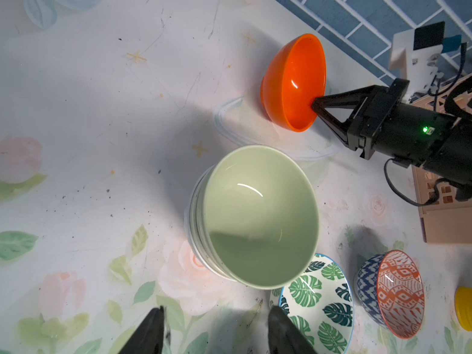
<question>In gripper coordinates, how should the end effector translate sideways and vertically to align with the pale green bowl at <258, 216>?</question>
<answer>47 millimeters right / 35 millimeters down</answer>
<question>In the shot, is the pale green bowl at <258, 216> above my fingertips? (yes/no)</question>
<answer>Yes</answer>
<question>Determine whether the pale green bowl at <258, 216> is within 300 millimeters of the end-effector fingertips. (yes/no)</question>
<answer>Yes</answer>
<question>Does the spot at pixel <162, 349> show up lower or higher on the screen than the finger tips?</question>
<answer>Lower</answer>
